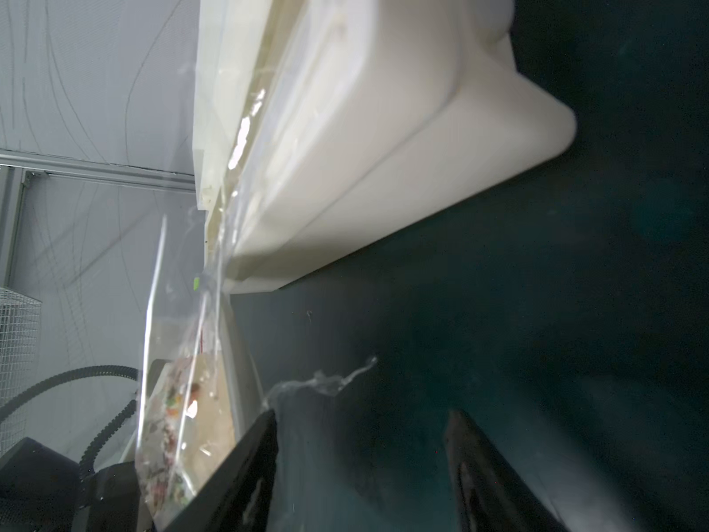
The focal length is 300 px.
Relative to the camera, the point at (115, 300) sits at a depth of 622 millimetres.
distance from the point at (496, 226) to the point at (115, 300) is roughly 761 millimetres
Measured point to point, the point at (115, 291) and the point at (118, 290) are 5 millimetres apart.
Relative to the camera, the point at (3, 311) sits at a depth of 516 millimetres.
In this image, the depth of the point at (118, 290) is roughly 629 millimetres.
